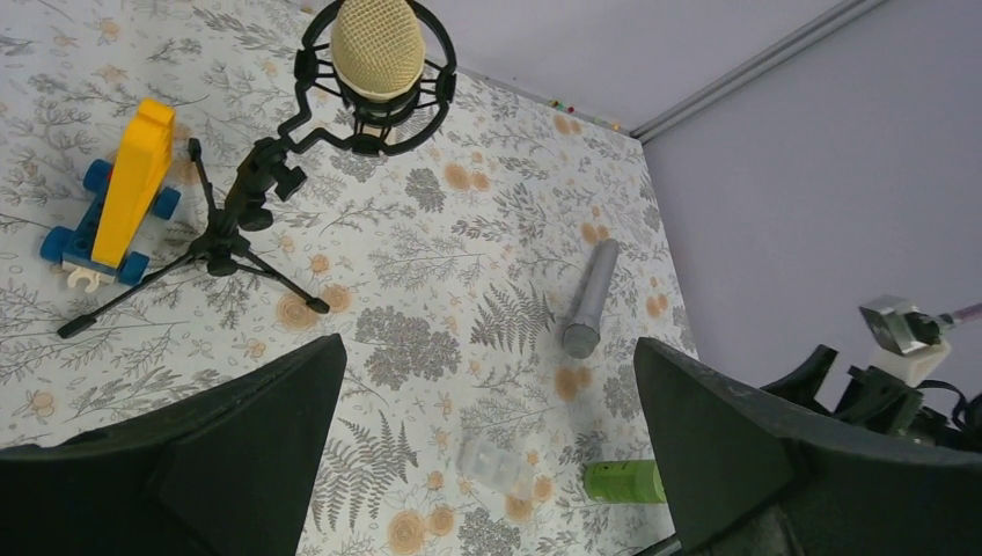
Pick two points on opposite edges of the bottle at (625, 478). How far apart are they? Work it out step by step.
Real span ≈ 4.7 cm
Edge pixels: (625, 461), (625, 502)
Span in the image = 502 − 461 = 41 px
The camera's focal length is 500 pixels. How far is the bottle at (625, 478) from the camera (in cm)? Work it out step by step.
Depth = focal length × real span / span in the image = 500 × 4.7 / 41 = 57.3 cm
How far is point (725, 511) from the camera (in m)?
0.089
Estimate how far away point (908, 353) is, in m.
0.382
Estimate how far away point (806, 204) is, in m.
0.828
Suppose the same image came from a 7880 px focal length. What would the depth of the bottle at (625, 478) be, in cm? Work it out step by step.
Depth = focal length × real span / span in the image = 7880 × 4.7 / 41 = 903.3 cm
